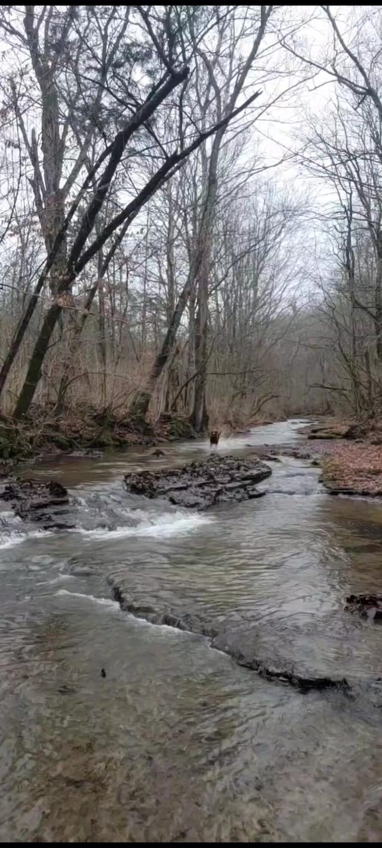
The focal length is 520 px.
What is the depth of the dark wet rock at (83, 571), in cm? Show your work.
Endpoints: (69, 570), (94, 573)
Real size ≈ 24.2 cm
Size in pixels = √((94 - 69)² + (573 - 570)²) = 25 px
Distance from the camera = focal length · real size / size in pixels = 520 · 24.2 / 25 = 503.4 cm
